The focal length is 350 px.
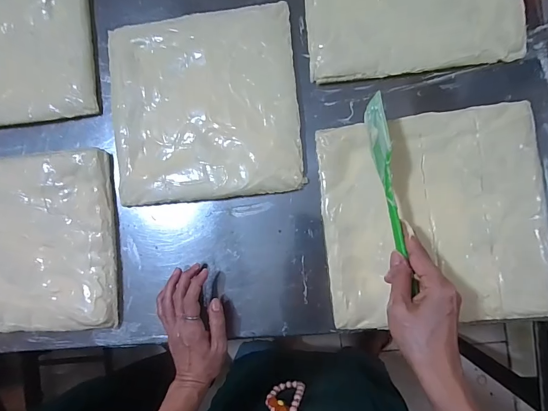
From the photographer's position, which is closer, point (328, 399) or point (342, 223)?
point (342, 223)

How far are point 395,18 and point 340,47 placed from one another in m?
0.07

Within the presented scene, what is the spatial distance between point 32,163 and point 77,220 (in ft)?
0.34

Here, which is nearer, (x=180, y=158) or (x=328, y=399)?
(x=180, y=158)

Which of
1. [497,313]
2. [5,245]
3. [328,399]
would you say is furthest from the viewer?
[328,399]

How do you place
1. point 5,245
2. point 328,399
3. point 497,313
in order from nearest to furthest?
point 497,313
point 5,245
point 328,399

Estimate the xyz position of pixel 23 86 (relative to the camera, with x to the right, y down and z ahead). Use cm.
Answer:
(-35.6, -16.9, 47.8)

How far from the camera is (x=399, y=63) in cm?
44.8

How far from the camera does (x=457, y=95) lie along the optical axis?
0.45 meters

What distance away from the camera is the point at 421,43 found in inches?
17.45

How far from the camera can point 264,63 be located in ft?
1.51

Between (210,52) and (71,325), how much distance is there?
0.41 meters

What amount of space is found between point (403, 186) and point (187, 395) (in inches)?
14.39

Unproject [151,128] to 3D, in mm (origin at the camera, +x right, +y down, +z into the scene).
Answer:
(-167, -103, 466)

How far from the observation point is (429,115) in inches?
17.37

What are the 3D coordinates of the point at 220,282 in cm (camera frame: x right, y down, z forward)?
(-7.3, 10.6, 46.8)

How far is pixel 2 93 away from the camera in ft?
1.60

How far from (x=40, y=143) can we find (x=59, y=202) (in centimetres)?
9.7

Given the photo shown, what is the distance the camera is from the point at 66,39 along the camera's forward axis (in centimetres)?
47.9

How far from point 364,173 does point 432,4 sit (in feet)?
0.73

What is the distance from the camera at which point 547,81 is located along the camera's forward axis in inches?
17.44

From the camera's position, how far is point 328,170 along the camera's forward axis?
1.481 feet
